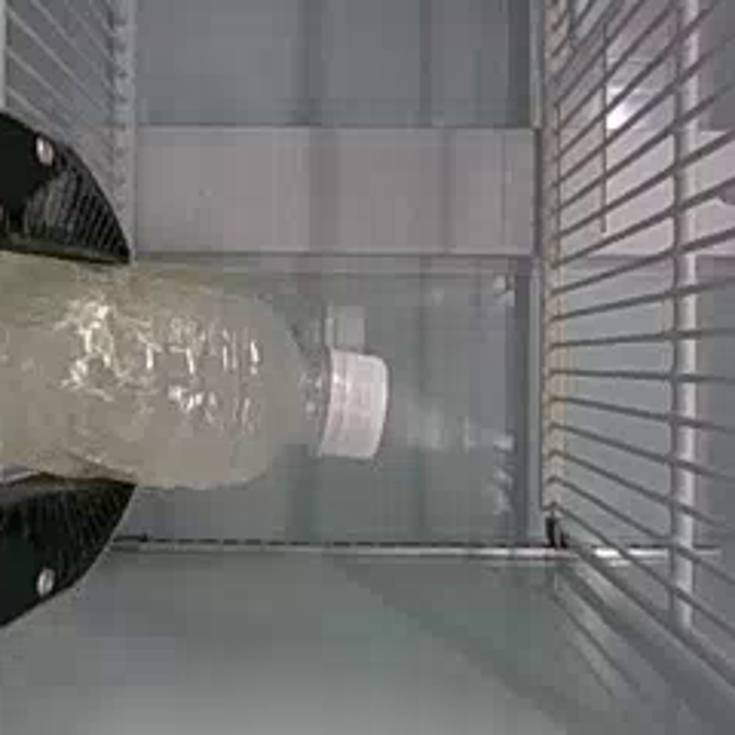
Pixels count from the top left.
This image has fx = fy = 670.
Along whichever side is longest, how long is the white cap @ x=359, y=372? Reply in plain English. Lengthwise, the white cap @ x=359, y=372 comes in at around 2.9 centimeters.
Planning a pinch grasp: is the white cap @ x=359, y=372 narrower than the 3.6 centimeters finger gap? yes
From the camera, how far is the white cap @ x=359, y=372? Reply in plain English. From the lens, the white cap @ x=359, y=372 is about 19.0 centimeters away.
